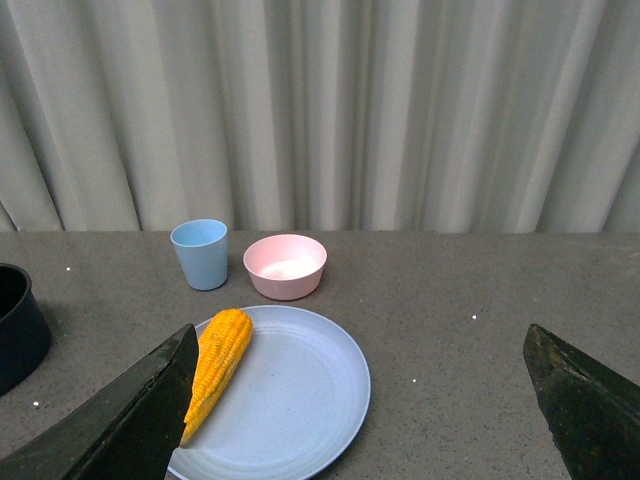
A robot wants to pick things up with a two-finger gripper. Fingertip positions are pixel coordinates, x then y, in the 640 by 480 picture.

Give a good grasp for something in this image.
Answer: [[168, 254], [233, 243]]

